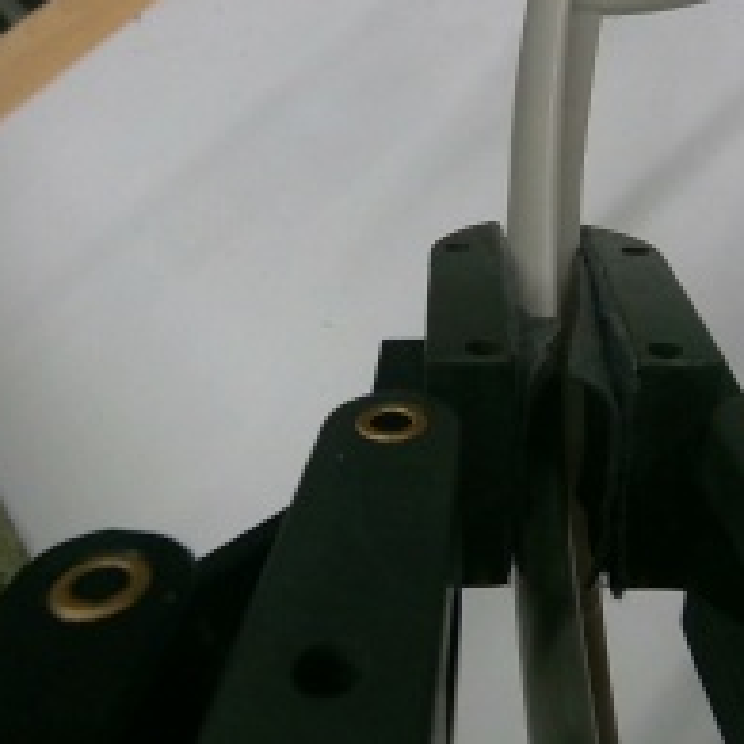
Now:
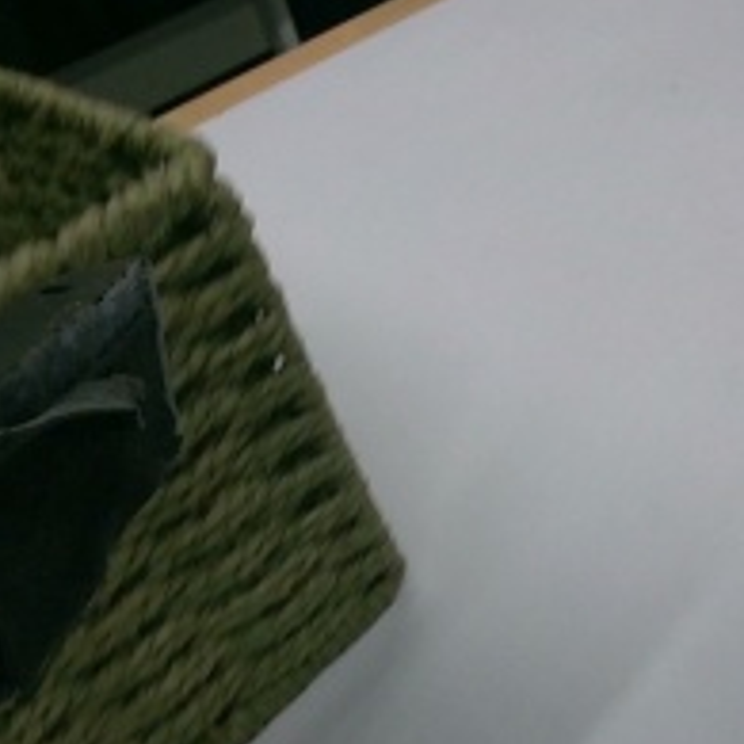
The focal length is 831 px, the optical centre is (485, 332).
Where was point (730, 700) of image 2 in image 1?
out of view
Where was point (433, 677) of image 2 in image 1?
out of view
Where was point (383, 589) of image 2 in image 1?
out of view
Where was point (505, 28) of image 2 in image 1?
out of view
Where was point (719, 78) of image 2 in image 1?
out of view
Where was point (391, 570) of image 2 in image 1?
out of view
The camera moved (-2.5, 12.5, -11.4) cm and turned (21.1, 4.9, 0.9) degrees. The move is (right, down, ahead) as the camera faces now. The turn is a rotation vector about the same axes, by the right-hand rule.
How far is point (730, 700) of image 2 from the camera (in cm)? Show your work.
Same point in image 1: out of view, so can't triangulate
Depth by eye ≈ 17.2 cm
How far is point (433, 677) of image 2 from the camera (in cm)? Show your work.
Same point in image 1: out of view, so can't triangulate
Depth by eye ≈ 18.9 cm
